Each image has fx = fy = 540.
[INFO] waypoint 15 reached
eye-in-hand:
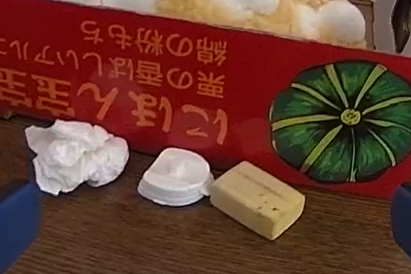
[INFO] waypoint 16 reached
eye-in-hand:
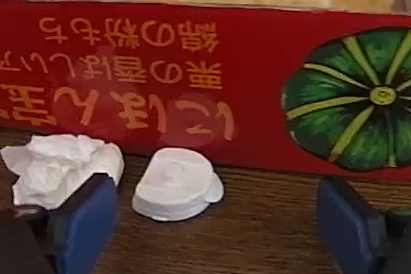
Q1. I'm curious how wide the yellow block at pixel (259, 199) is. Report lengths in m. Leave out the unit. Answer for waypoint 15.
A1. 0.022

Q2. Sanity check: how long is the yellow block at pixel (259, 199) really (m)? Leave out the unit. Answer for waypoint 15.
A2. 0.034

